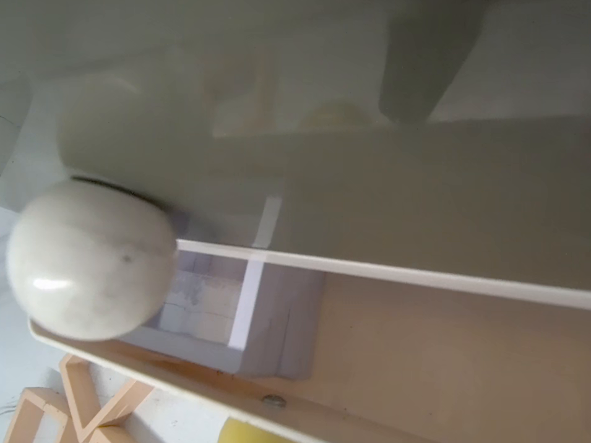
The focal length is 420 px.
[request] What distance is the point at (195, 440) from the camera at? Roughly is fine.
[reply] 27 cm
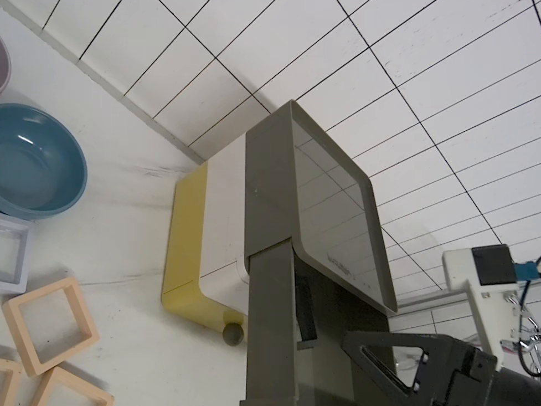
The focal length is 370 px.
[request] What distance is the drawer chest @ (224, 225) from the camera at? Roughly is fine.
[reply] 44 cm
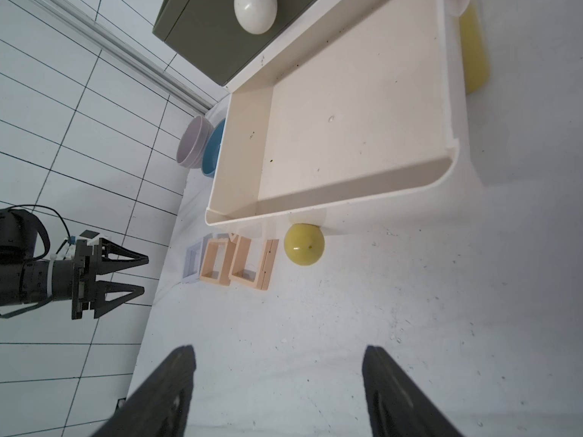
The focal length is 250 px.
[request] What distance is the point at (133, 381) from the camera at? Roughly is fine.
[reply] 53 cm
